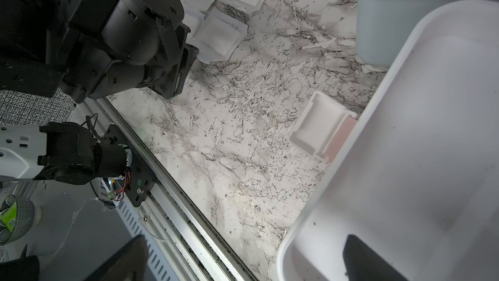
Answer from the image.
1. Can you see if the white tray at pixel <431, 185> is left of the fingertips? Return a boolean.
False
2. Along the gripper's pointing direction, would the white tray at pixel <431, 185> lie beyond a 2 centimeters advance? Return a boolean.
True
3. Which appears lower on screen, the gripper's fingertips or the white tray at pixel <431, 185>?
The gripper's fingertips
